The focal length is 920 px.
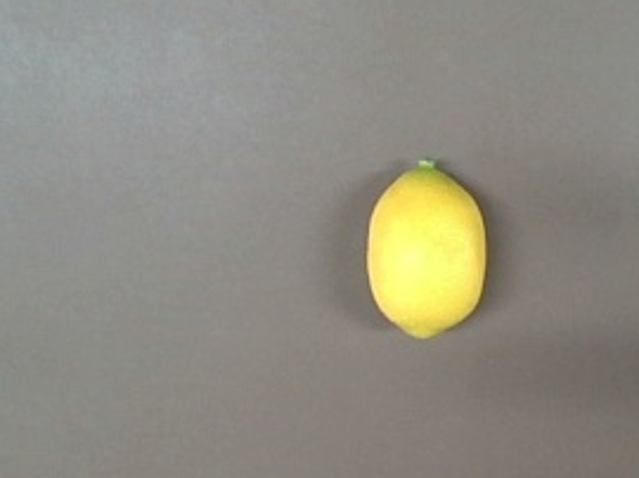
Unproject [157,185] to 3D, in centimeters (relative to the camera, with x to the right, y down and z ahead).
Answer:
(-8.9, -2.9, 52.4)

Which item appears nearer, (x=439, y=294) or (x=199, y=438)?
(x=439, y=294)

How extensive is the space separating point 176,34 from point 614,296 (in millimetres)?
284

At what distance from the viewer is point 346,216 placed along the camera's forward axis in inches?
20.38

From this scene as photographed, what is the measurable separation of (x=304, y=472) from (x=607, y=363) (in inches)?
7.39

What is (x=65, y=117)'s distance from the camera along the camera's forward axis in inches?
20.65

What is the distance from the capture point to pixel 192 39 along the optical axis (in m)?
0.514

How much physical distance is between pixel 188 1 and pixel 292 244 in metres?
0.143

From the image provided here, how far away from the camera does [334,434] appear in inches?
20.95

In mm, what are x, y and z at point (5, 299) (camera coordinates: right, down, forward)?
(-177, 35, 539)

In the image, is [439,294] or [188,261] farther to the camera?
[188,261]

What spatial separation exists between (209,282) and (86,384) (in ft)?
0.309

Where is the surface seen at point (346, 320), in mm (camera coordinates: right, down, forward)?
(16, 47, 524)

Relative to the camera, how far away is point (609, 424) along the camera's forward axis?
1.697ft

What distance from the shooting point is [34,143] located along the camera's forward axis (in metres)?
0.528

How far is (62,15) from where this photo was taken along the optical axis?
0.518m

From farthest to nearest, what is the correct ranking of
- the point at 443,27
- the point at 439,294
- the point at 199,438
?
the point at 199,438 > the point at 443,27 > the point at 439,294

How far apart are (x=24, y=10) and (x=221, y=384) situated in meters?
0.231

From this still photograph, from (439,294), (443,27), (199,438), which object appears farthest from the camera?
(199,438)

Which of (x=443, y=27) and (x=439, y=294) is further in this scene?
(x=443, y=27)

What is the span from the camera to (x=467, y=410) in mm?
524

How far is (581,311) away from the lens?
0.512 meters

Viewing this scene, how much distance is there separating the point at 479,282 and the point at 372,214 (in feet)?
0.255
